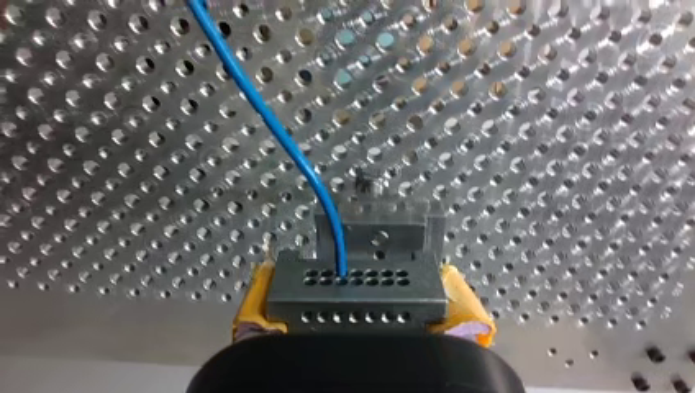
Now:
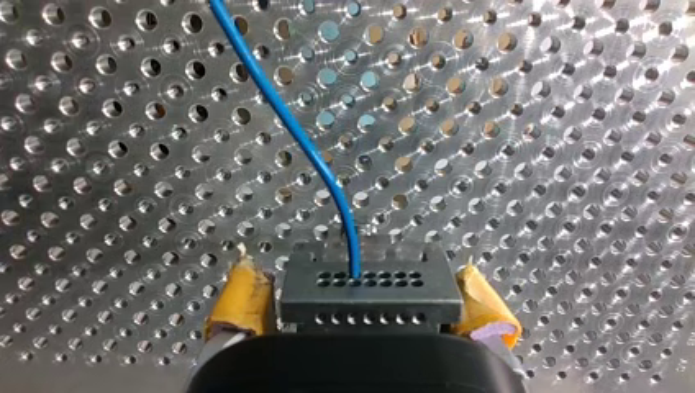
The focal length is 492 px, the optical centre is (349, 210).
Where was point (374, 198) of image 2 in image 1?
[386, 154]
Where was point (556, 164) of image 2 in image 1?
[559, 125]
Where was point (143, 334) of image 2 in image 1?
[177, 272]
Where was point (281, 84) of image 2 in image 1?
[302, 44]
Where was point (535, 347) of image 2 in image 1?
[530, 293]
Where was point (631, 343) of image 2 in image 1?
[621, 291]
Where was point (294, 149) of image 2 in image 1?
[313, 108]
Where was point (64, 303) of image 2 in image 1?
[106, 243]
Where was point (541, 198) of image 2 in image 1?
[543, 157]
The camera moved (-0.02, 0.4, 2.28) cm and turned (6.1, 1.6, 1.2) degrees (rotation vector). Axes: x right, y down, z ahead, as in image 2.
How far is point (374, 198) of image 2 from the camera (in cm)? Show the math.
Same point in image 1: (386, 154)
Lens distortion: small
Without the rotation = (386, 154) rotated by (-6.1, -1.6, -1.2) degrees = (371, 206)
Parallax in y = 206 - 198 = 8 px, too small to triangulate
Depth: about 25.5 cm
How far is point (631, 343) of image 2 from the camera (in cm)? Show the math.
Same point in image 1: (621, 291)
Lens distortion: small
Without the rotation = (621, 291) rotated by (-6.1, -1.6, -1.2) degrees = (611, 339)
Parallax in x = 611 - 631 = -20 px
Pixels from centre = 611 - 349 = 262 px
Depth = (focal length * move right - pixels from centre * move ahead) / parallax = (492 * (-0.02) - 262 * 2.28) / (-20) = (-9.84 - 597.36) / (-20) = -607.2 / (-20) = 30.4 cm
